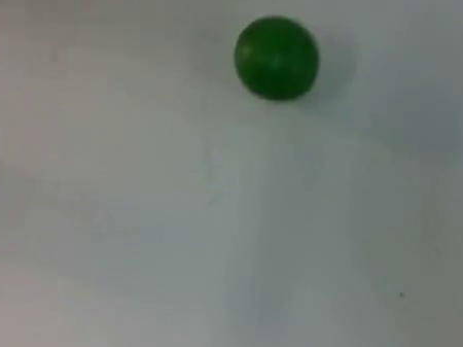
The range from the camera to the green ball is 12.8 in.
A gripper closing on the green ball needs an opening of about 1.8 in.
